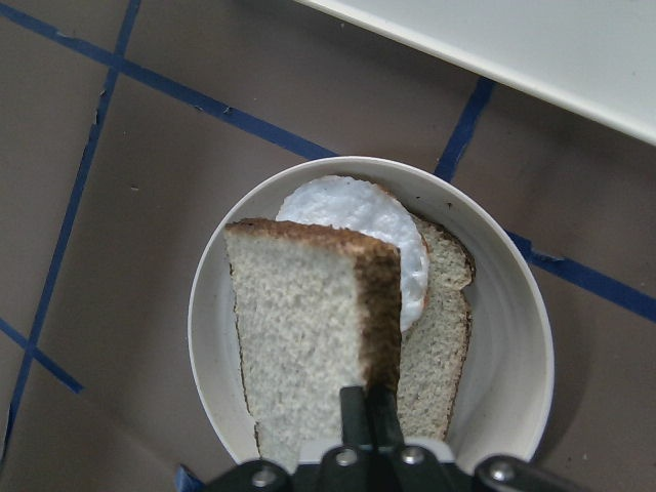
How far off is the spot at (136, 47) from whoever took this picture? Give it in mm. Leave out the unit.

319

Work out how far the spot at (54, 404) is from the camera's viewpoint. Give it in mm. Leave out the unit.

374

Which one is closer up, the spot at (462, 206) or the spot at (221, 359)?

spot at (462, 206)

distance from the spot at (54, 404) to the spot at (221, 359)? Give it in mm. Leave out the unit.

185

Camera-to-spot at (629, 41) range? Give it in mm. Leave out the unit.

209

